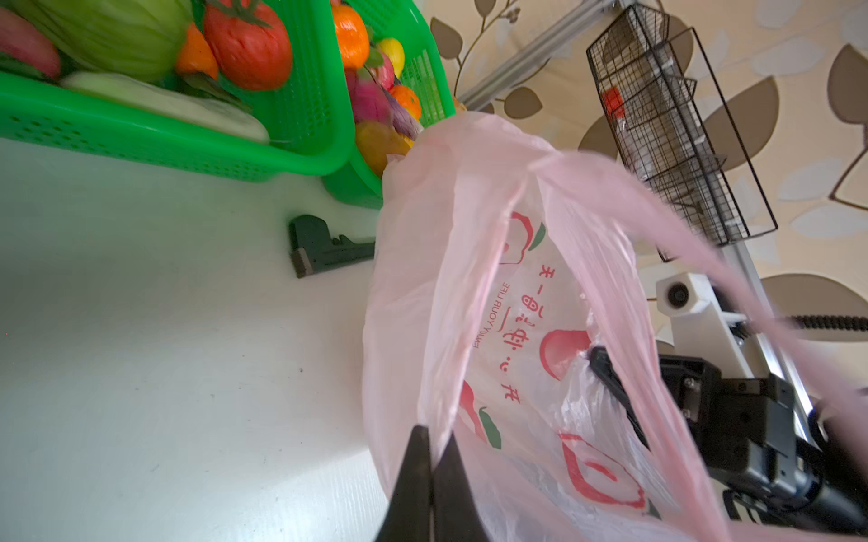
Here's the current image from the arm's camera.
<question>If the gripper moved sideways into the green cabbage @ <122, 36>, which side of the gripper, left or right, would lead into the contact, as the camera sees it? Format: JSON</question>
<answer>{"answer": "left"}</answer>
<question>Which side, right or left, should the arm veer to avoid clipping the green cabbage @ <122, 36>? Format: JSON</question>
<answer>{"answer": "right"}</answer>
